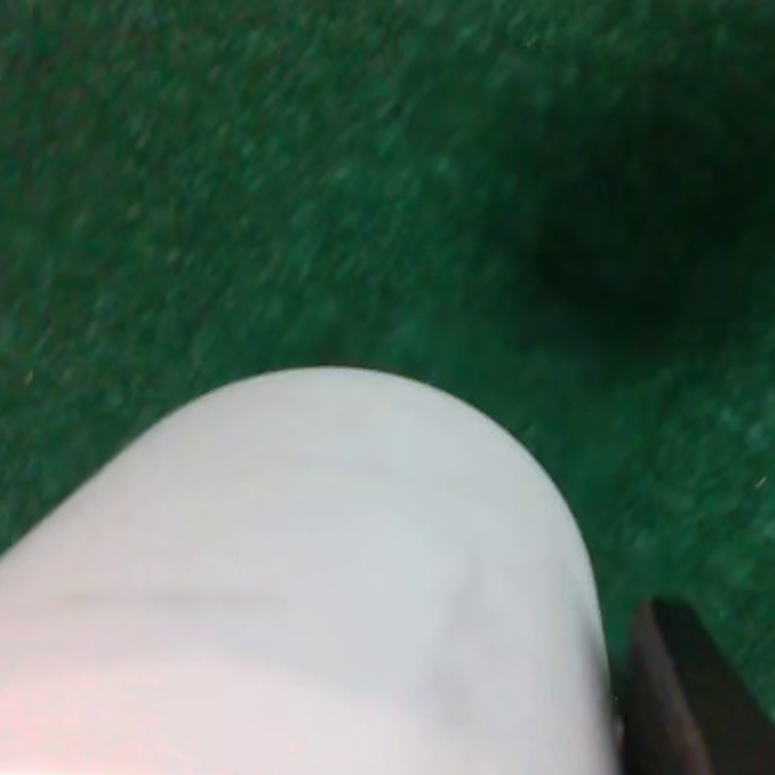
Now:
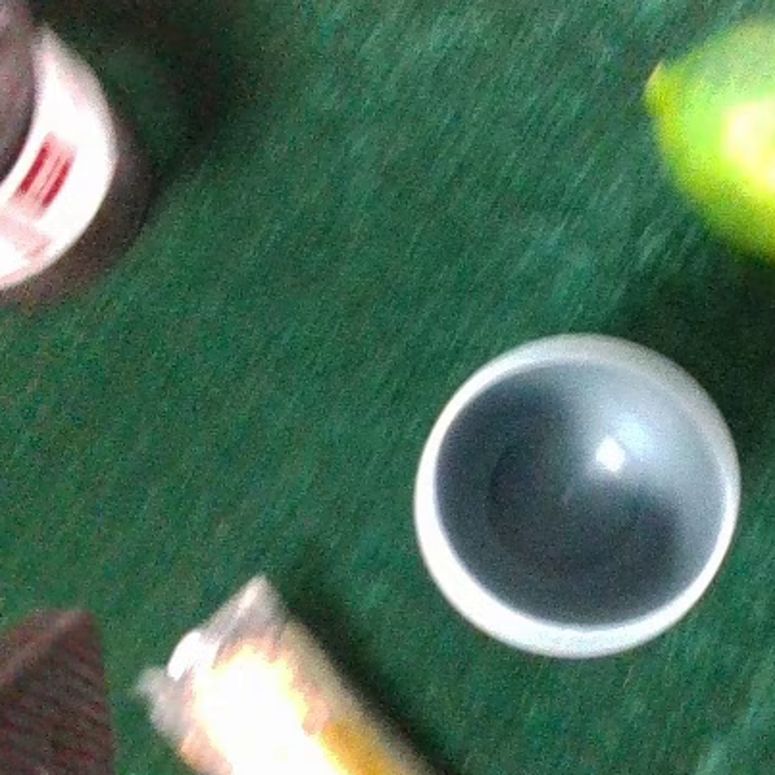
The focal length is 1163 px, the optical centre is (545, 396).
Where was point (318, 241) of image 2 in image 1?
out of view
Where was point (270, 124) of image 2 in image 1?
out of view
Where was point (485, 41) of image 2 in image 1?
out of view
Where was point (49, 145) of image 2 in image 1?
out of view
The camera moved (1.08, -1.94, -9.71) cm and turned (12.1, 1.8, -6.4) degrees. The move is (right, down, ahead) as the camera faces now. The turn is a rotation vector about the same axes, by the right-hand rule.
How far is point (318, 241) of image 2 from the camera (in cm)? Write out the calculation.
Match in image 1: out of view, so can't triangulate
Depth by eye ≈ 36.2 cm
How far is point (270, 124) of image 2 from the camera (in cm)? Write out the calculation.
Match in image 1: out of view, so can't triangulate
Depth by eye ≈ 37.0 cm
